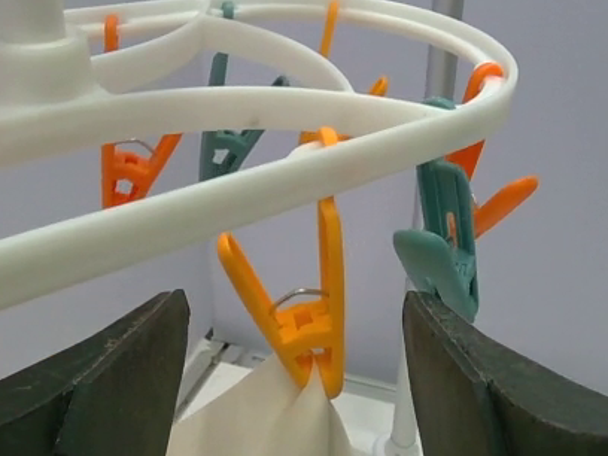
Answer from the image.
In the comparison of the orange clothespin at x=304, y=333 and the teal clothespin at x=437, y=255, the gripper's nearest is the orange clothespin.
